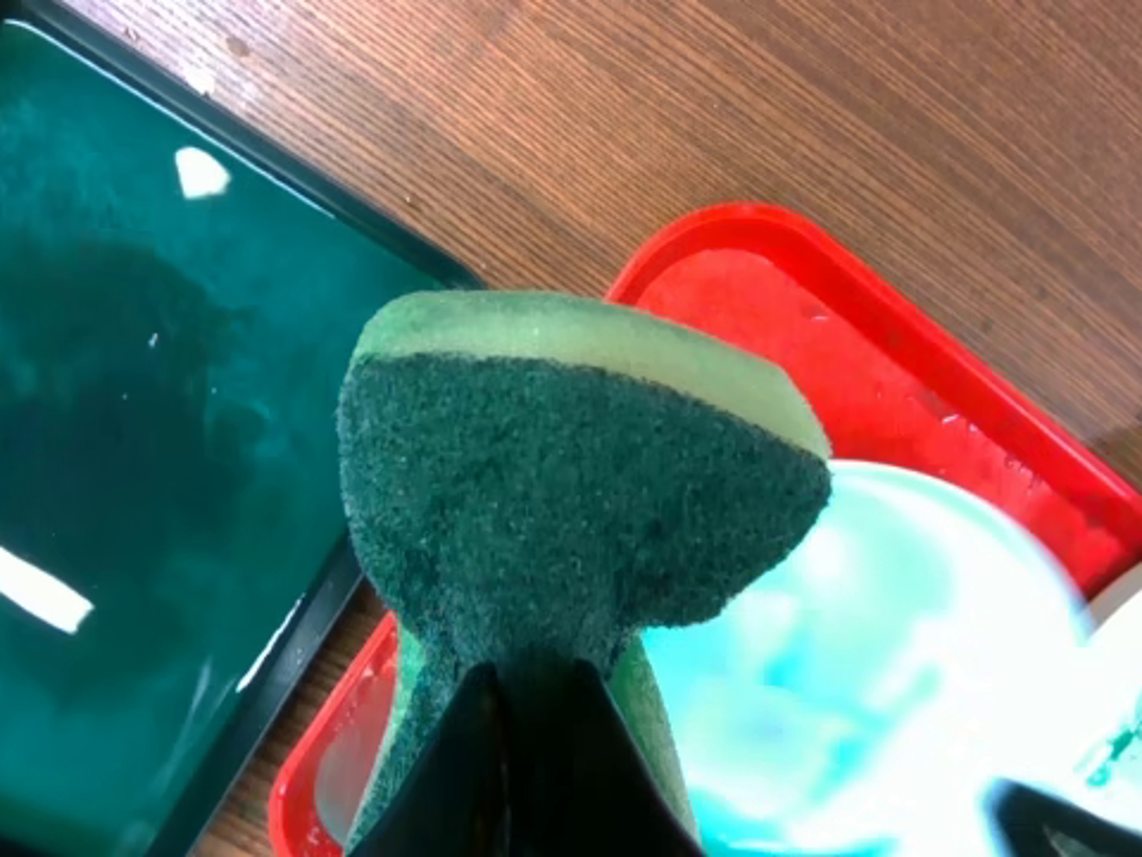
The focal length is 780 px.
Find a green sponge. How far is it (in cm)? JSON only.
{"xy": [586, 479], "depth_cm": 9.2}
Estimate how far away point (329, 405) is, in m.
0.26
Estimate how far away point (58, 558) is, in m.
0.26
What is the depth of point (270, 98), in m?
0.24
